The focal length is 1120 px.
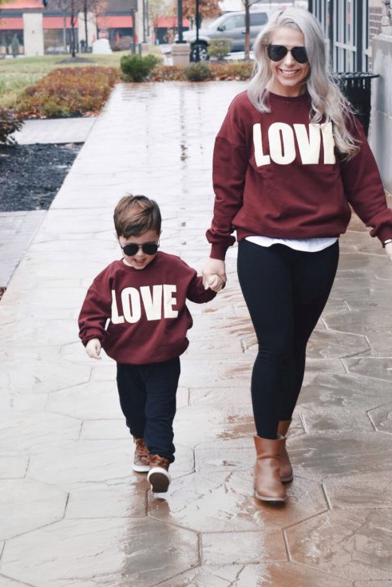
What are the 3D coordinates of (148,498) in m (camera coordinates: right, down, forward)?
(-0.19, 0.80, 4.37)

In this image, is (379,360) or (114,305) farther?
(379,360)

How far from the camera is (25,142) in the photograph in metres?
17.1

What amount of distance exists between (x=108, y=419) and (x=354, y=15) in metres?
10.5

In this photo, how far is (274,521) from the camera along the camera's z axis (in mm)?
4134

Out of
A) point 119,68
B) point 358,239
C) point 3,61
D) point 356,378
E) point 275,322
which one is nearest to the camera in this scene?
point 275,322

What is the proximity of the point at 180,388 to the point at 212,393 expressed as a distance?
8.0 inches

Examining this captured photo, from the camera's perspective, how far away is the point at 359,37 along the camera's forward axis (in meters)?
14.0

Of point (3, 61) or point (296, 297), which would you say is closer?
point (296, 297)

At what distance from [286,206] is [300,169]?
15 centimetres

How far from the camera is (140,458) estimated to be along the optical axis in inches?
181

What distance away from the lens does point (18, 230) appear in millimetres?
10088

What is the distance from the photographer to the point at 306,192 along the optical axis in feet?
13.4

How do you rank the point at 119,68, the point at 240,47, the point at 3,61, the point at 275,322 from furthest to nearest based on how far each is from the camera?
the point at 3,61 → the point at 240,47 → the point at 119,68 → the point at 275,322

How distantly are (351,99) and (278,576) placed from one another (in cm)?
821

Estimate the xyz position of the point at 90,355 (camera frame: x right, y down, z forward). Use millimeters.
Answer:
(-382, 224, 4062)

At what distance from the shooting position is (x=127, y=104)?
21.7 metres

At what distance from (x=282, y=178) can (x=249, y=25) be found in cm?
3786

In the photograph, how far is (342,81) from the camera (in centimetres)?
1075

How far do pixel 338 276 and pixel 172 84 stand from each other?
63.3ft

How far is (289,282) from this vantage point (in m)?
4.13

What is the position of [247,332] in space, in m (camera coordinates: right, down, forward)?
(0.31, 0.24, 6.67)

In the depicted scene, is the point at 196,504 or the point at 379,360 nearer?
the point at 196,504
